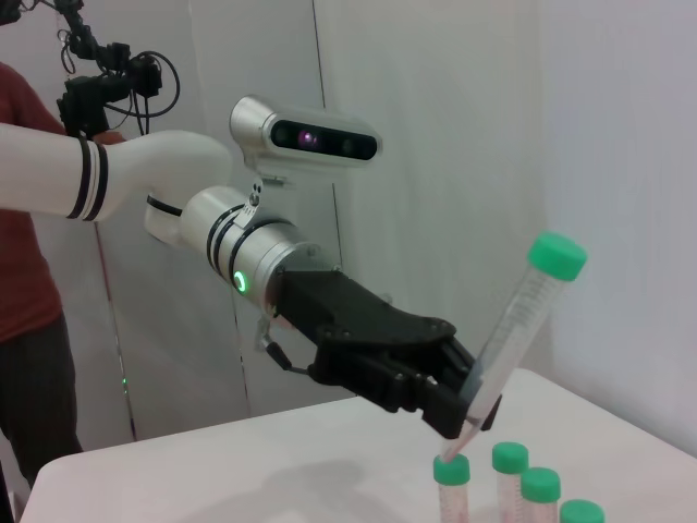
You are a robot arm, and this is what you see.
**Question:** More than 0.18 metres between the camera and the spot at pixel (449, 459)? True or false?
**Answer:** True.

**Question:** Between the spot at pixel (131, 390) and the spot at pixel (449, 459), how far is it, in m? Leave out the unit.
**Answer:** 1.546

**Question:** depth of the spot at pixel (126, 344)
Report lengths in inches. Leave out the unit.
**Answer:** 69.9

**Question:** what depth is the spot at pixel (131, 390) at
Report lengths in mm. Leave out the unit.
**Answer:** 1799

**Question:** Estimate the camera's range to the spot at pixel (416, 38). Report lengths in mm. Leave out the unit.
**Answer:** 1235

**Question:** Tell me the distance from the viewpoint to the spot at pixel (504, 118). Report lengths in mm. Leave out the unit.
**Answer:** 1014

